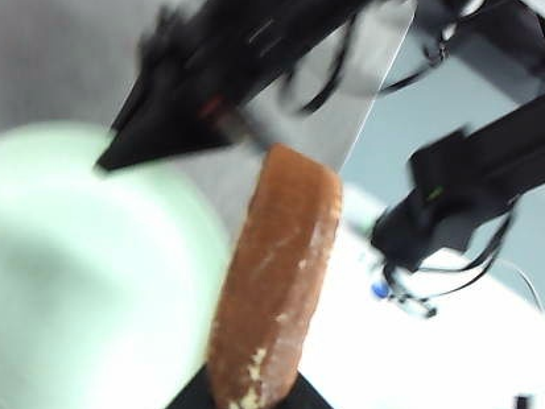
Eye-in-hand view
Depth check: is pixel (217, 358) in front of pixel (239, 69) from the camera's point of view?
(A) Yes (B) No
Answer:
A
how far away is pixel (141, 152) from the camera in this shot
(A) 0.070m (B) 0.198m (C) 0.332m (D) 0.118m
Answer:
C
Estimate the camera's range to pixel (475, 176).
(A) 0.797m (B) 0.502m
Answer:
B
